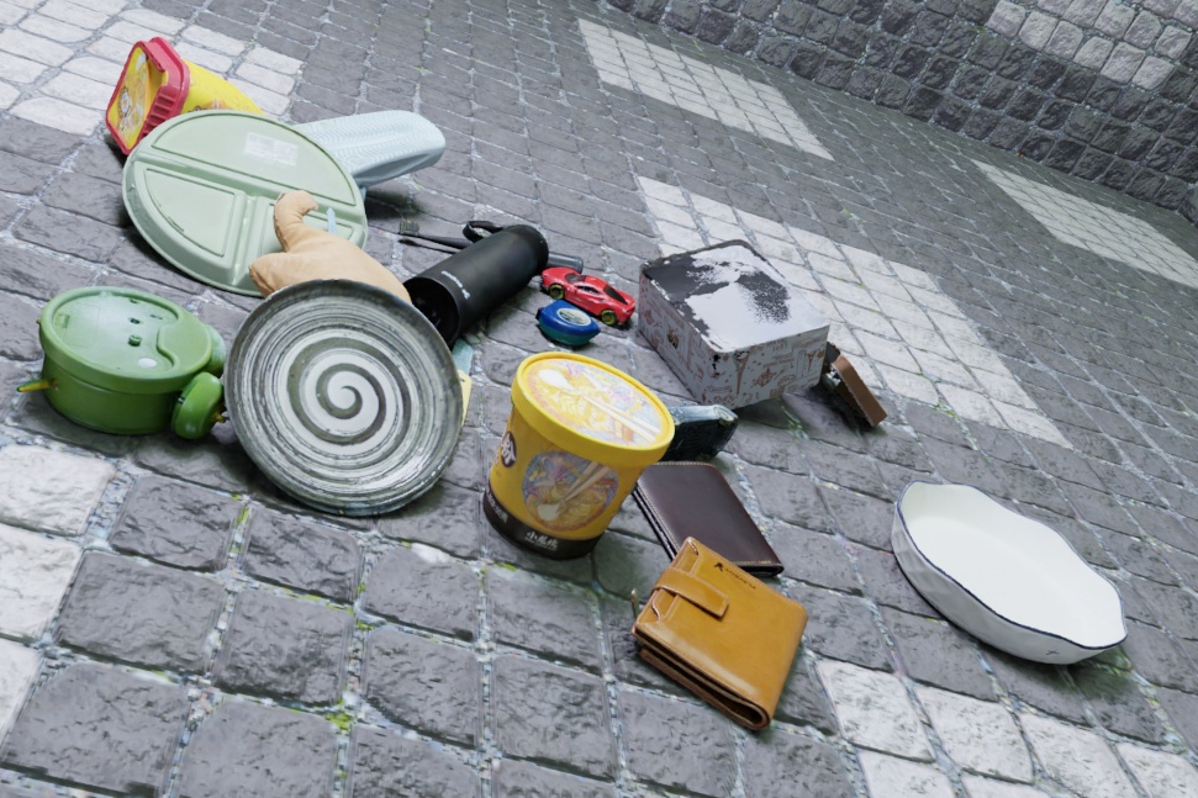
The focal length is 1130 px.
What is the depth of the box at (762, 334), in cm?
117.0
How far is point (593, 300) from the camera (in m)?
1.19
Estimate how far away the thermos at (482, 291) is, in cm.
109.7
